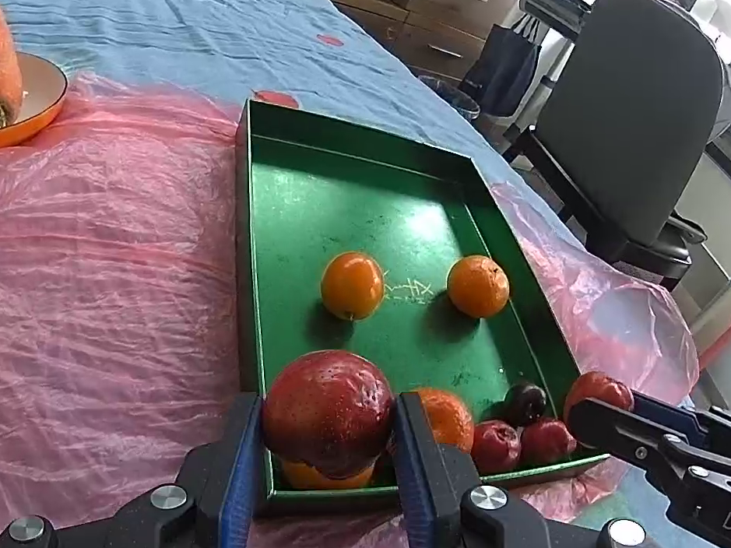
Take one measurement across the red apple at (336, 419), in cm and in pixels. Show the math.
Real size ≈ 3.0 cm
Endpoints: (261, 419), (391, 419)
Apparent size = 391 - 261 = 130 px
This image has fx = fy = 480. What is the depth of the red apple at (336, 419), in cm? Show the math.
Depth = focal length × real size / apparent size = 480 × 3.0 / 130 = 11.1 cm
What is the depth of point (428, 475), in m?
0.086
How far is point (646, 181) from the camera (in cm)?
74.8
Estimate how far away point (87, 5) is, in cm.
48.8
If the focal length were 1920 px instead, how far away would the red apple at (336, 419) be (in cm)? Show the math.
Depth = focal length × real size / apparent size = 1920 × 3.0 / 130 = 44.3 cm
